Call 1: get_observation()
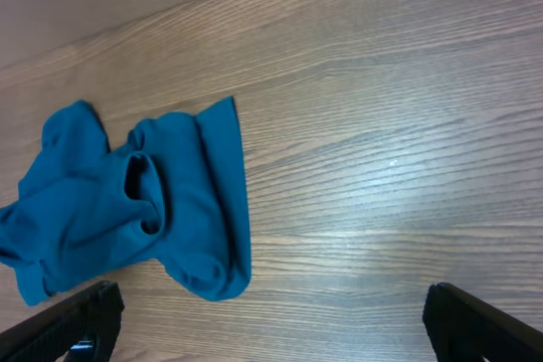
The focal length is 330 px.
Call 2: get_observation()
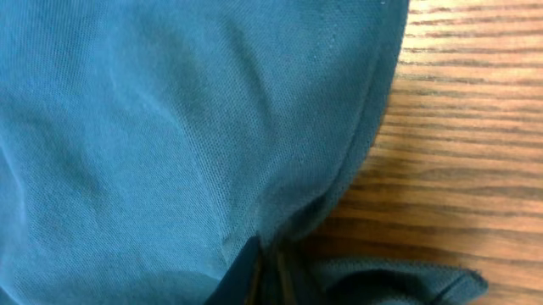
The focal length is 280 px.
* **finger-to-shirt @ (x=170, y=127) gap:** 6.8 cm
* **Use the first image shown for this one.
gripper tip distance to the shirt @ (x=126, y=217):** 44.0 cm
